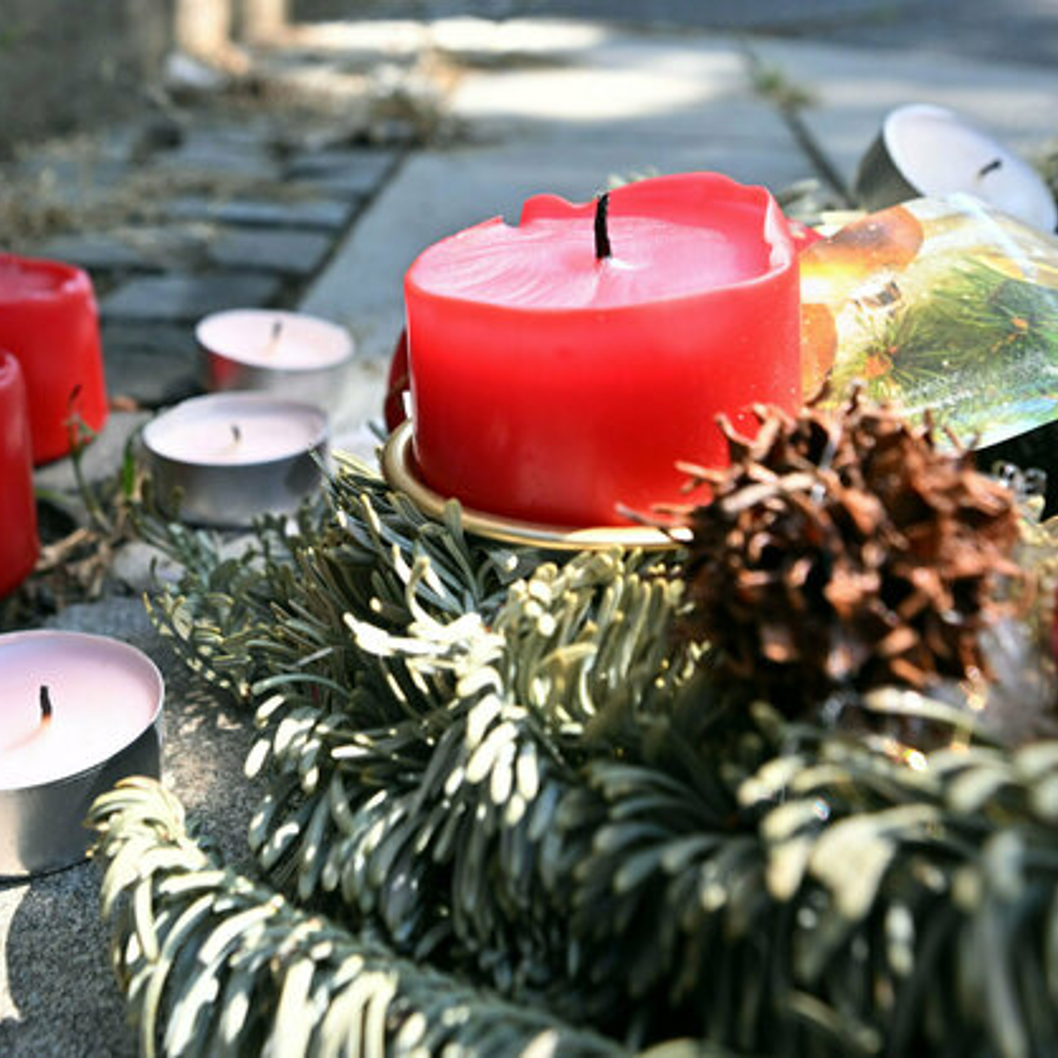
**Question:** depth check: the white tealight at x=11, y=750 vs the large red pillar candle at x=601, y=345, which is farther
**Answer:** white tealight

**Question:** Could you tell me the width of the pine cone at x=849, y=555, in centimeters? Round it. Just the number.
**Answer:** 4

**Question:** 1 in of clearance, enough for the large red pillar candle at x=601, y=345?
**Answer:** no

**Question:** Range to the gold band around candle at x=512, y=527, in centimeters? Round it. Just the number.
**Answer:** 26

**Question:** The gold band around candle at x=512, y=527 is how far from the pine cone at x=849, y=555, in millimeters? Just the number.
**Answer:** 57

